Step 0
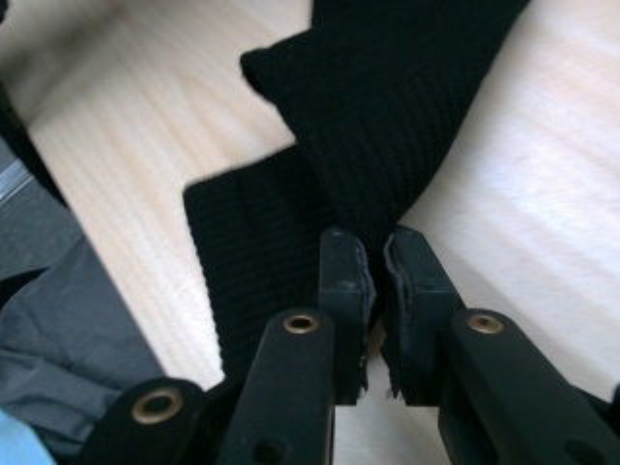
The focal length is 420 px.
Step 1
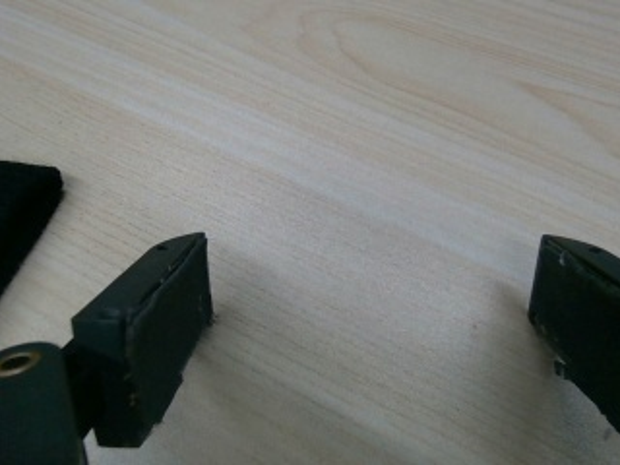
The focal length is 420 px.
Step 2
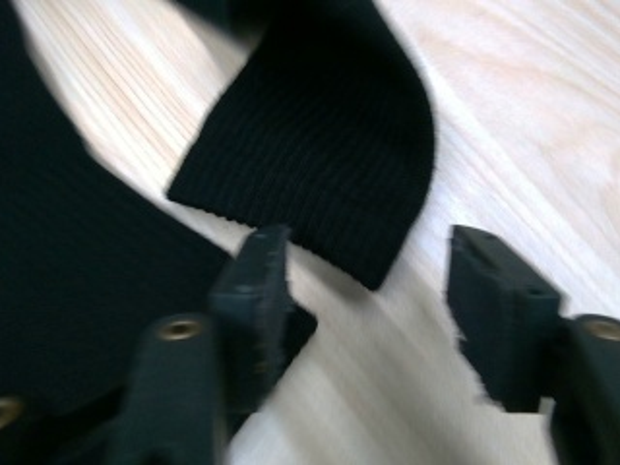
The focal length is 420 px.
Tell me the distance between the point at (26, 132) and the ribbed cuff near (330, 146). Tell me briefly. roughly 10.3 centimeters
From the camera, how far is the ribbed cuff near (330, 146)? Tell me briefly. About 10.8 centimeters.
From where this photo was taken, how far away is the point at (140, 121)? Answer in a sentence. That's 14.0 centimeters.
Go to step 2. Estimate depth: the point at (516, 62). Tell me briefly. Around 13.8 centimeters.
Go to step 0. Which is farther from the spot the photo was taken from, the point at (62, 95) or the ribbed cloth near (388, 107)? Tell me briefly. Looks like the point at (62, 95).
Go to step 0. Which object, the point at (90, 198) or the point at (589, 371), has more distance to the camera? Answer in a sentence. My answer is the point at (90, 198).
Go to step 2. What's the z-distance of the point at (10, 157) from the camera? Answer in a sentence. The point at (10, 157) sits about 13.8 centimeters away.
